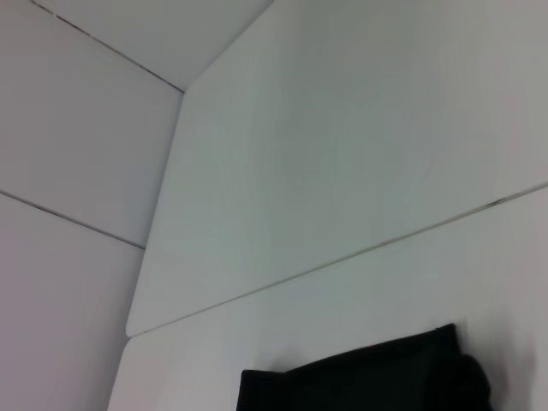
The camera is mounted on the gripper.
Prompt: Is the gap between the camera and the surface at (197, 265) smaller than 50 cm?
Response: no

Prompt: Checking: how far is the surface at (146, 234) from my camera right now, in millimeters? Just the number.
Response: 1003

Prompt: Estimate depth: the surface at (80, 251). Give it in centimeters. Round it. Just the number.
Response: 91

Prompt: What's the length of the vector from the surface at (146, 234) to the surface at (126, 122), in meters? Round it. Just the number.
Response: 0.24

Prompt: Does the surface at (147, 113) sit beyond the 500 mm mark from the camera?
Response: yes

